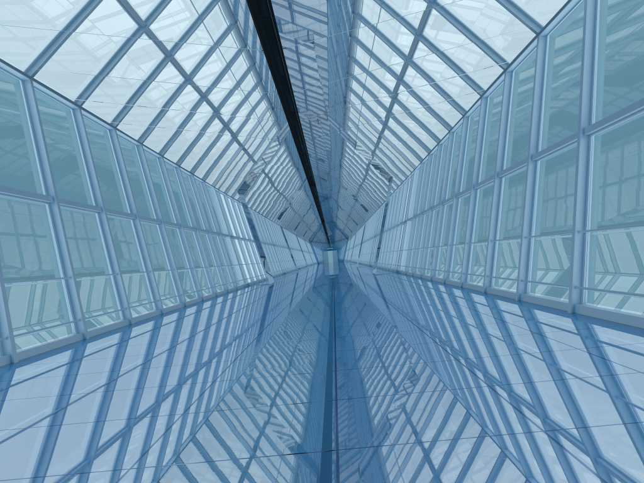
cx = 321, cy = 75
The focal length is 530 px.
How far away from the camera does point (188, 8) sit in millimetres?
6056

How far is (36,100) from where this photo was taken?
31.8 ft

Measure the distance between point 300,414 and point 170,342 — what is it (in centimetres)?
452

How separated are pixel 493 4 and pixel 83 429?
22.2 feet

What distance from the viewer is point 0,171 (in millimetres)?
35866

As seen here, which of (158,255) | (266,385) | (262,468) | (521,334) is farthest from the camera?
(158,255)

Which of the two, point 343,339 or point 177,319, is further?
point 177,319

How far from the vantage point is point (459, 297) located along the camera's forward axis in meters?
9.86

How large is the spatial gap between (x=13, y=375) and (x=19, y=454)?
3.19 meters

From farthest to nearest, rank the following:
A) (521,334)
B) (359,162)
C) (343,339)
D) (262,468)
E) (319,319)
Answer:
(359,162) > (319,319) > (343,339) > (521,334) > (262,468)

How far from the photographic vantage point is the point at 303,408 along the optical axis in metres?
3.37

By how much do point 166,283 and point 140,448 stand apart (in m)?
26.0

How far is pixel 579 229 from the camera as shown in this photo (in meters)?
6.85

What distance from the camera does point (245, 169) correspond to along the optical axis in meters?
18.1

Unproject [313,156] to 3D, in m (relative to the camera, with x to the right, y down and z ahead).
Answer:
(-0.24, 2.27, 14.89)

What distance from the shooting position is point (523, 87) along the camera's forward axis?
33807mm

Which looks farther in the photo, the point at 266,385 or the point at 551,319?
the point at 551,319

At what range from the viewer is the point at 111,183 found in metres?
31.4

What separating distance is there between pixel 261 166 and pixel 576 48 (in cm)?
2948

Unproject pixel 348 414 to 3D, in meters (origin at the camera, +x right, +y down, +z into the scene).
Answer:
(0.15, 2.01, 3.15)

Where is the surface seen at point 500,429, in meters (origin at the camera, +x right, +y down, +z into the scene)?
(0.90, 1.78, 2.67)

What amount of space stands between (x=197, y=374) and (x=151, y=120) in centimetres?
810

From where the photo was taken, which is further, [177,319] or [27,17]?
[177,319]
